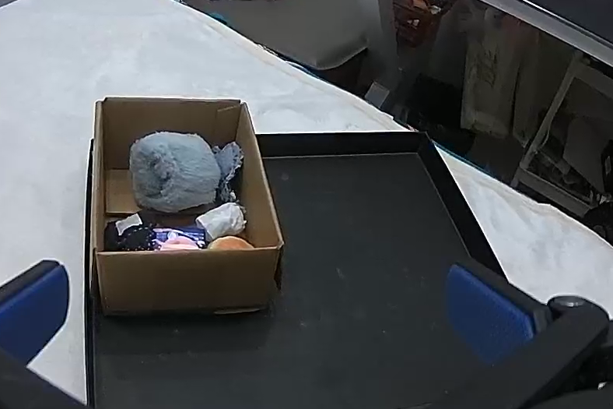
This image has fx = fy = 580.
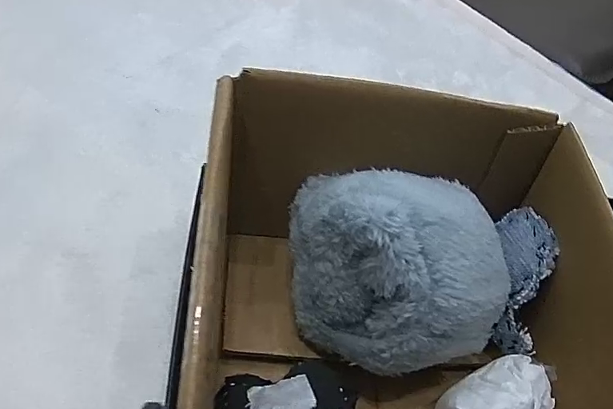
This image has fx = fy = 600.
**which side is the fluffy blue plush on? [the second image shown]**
right

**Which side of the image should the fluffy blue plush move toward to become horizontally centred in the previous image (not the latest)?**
right

